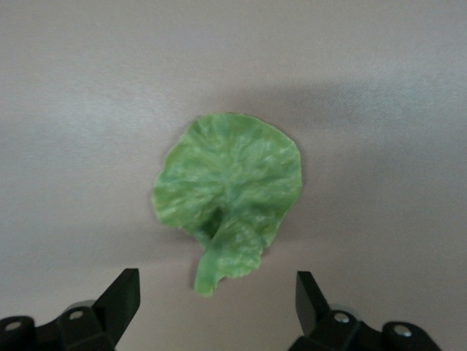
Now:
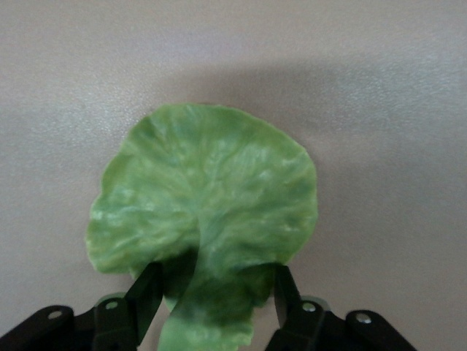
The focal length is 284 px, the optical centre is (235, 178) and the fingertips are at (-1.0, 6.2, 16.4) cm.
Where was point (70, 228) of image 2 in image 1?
[141, 192]
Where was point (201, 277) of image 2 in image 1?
[227, 223]
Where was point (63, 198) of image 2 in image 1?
[137, 173]
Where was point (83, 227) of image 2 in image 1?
[149, 191]
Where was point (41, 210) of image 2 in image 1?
[123, 180]
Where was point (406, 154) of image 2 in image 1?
[360, 146]
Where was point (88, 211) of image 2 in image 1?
[153, 181]
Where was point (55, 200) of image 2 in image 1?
[132, 174]
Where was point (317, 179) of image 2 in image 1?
[301, 161]
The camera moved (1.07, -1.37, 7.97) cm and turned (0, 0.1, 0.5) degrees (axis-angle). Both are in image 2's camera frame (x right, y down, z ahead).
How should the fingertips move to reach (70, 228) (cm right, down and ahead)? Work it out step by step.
Match in image 1: (141, 192)
Lens distortion: small
With the camera's turn undone = (141, 192) rotated by (0, -0.1, -0.5) degrees = (141, 193)
Parallax in x = 141 - 70 = 71 px
Pixels from centre = 141 - 235 = -94 px
Depth = (focal length · move right - pixels from centre · move ahead) / parallax = (284 · 1.07 - (-94) · 7.97) / 71 = (303.88 - (-749.18)) / 71 = 1053.06 / 71 = 14.8 cm
Right of the camera = (x - centre x) · depth / focal length = (70 - 235) · 14.8 / 284 = -8.6 cm
Down from the camera = (y - centre y) · depth / focal length = (228 - 178) · 14.8 / 284 = 2.6 cm
From the fingertips = (right, down, depth) - fingertips = (-8.6, 2.6, 14.8) - (-1.0, 6.2, 16.4) = (-7.6, -3.6, -1.6) cm
Between the fingers? no
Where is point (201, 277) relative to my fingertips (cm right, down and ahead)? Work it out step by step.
Match in image 1: (227, 223)
Lens distortion: small
With the camera's turn undone = (227, 223) rotated by (0, -0.1, -0.5) degrees = (227, 223)
Parallax in y = 223 - 277 = -54 px
Pixels from centre = 223 - 178 = 45 px
Depth = (focal length · move down - pixels from centre · move ahead) / parallax = (284 · (-1.37) - 45 · 7.97) / (-54) = (-389.08 - 358.65) / (-54) = -747.73 / (-54) = 13.8 cm
Right of the camera = (x - centre x) · depth / focal length = (201 - 235) · 13.8 / 284 = -1.7 cm
Down from the camera = (y - centre y) · depth / focal length = (277 - 178) · 13.8 / 284 = 4.8 cm
From the fingertips = (right, down, depth) - fingertips = (-1.7, 4.8, 13.8) - (-1.0, 6.2, 16.4) = (-0.7, -1.4, -2.6) cm
Between the fingers? maybe
